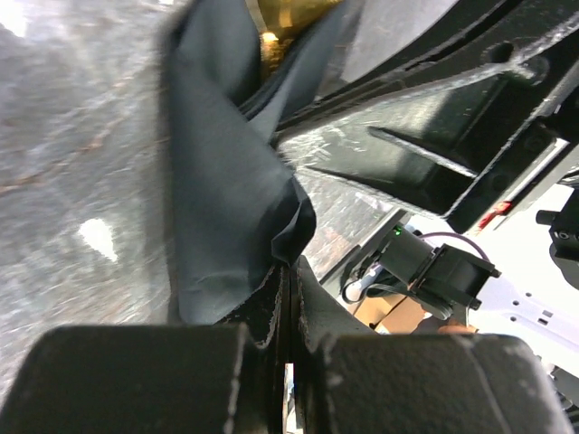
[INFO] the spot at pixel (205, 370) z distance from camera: 3.2 cm
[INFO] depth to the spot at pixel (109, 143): 8.5 cm
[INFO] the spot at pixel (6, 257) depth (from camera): 8.2 cm
